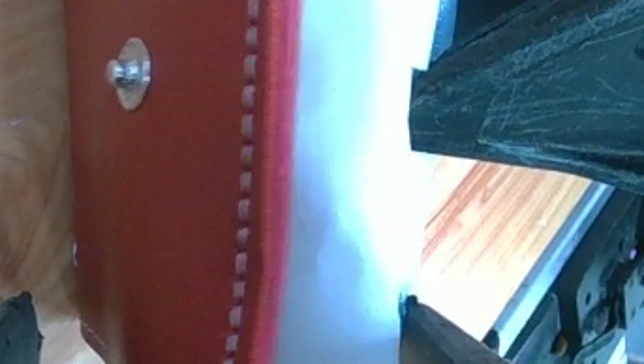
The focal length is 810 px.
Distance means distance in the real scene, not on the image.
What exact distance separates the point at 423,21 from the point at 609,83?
0.092 feet

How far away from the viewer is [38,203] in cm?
14.8

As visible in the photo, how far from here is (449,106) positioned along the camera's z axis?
0.403ft

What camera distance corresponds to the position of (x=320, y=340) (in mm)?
124

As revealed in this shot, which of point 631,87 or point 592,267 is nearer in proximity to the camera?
point 631,87

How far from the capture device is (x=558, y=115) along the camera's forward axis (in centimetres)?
12.7

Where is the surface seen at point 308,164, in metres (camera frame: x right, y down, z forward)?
(-0.002, -0.003, 0.123)

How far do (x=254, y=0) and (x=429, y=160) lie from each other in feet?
0.157

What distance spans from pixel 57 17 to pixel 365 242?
0.072 metres

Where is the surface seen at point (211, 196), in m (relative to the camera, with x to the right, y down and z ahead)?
(-0.014, 0.002, 0.099)

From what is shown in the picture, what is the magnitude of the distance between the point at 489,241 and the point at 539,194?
0.042 m

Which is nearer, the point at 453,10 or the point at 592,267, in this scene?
the point at 453,10

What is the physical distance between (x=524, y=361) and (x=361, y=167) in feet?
0.837

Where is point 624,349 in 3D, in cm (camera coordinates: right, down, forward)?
(15.6, 8.8, 43.9)

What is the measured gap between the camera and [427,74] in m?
0.125

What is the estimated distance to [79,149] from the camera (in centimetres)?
14.3

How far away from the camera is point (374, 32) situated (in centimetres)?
12.1

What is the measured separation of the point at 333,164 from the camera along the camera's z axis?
123 mm

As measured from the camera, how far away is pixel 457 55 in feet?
0.407
